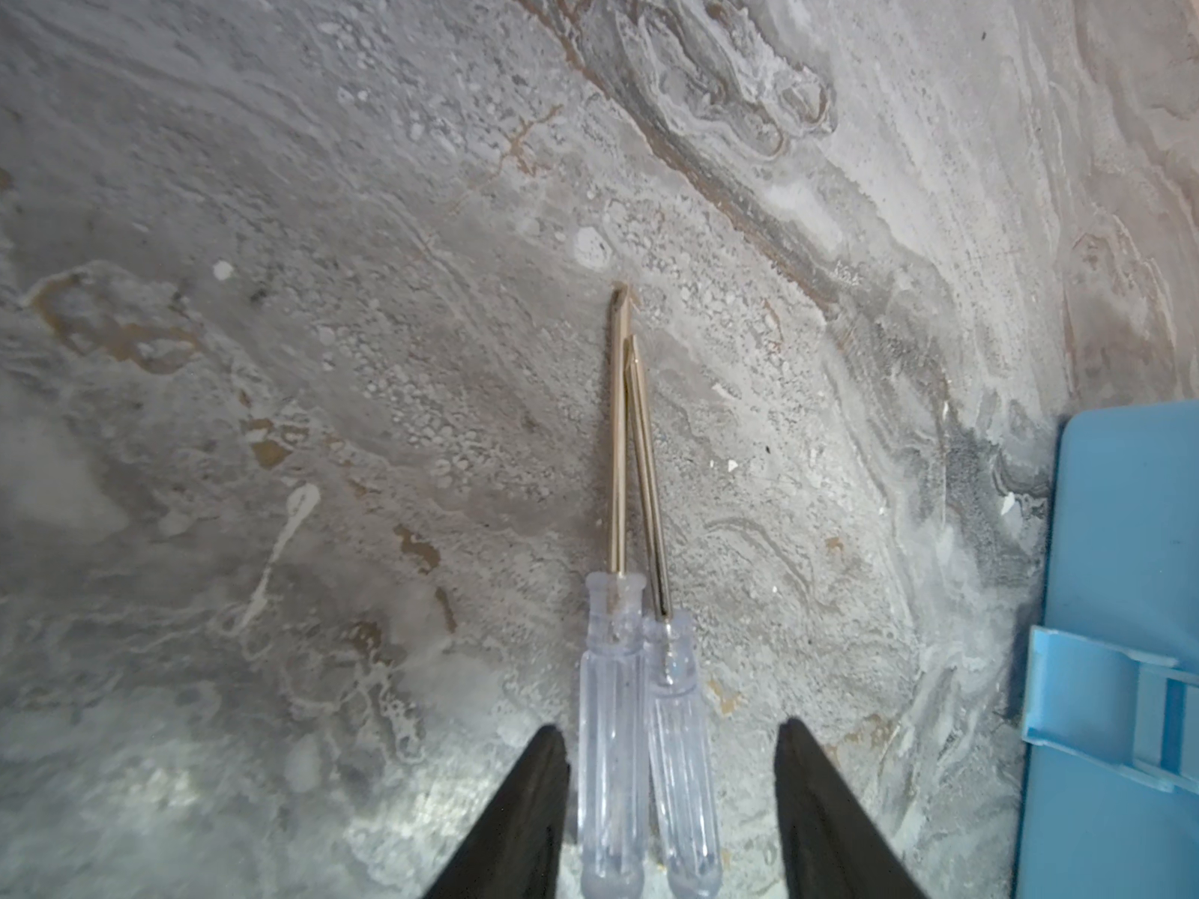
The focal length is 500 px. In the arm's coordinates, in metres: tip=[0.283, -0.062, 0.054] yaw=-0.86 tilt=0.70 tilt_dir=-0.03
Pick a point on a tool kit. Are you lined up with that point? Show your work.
Tool kit: pixel (1132, 545)
Spot straight below the gripper: (581, 676)
Error right in the image ≈ 0.238 m
Error up in the image ≈ 0.021 m
Image right, in the arm's axes = (cos(yaw), sin(yaw)) = (cos(-0.86), sin(-0.86)) = (0.652, -0.758)
Image up, in the arm's axes = (-sin(yaw), cos(yaw)) = (0.758, 0.652)
Move = error right * image right + error up * image up = 0.238 * (0.652, -0.758) + 0.021 * (0.758, 0.652) = (0.171, -0.167) m
Target = tip + move = (0.283, -0.062) + (0.171, -0.167) = (0.454, -0.229) m
Distance to move = sqrt(0.171^2 + (-0.167)^2) = 0.239 m
Lined up (within 0.02 m)? 0.239 >= 0.02, so no
